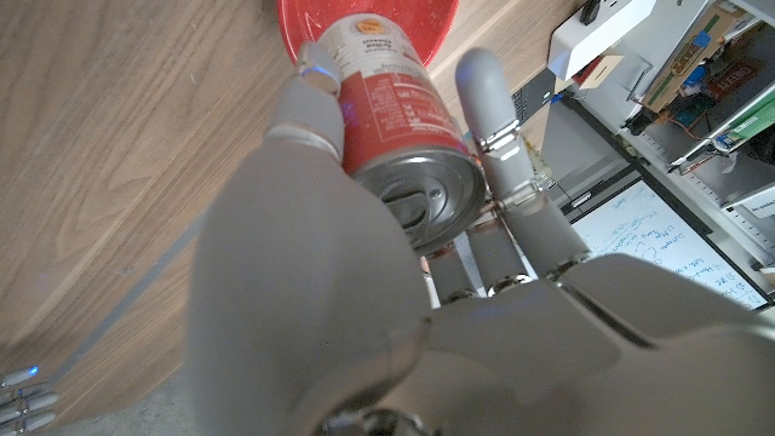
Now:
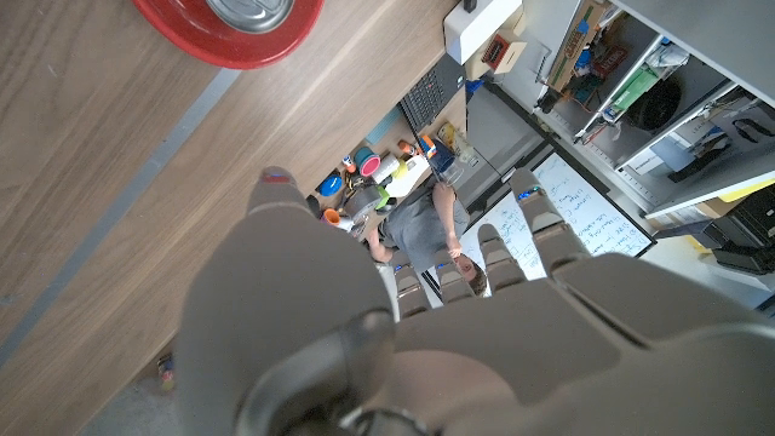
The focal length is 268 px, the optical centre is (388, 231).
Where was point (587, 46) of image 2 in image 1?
[704, 62]
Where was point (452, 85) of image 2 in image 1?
[537, 101]
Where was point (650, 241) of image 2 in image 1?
[766, 301]
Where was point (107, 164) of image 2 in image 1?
[218, 162]
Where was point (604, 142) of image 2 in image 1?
[711, 174]
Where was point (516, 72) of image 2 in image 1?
[604, 87]
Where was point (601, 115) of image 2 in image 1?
[711, 143]
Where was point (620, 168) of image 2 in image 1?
[730, 208]
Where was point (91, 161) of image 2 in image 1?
[206, 159]
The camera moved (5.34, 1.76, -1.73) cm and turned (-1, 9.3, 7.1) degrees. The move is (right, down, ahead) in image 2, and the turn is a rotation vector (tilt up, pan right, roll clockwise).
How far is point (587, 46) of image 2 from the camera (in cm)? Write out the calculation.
Match in image 1: (704, 62)
Lens distortion: small, but non-square pixels can throw off triangulation
Estimated depth ≈ 144.8 cm
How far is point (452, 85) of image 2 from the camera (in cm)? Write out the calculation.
Match in image 1: (537, 101)
Lens distortion: small, but non-square pixels can throw off triangulation
Estimated depth ≈ 82.8 cm
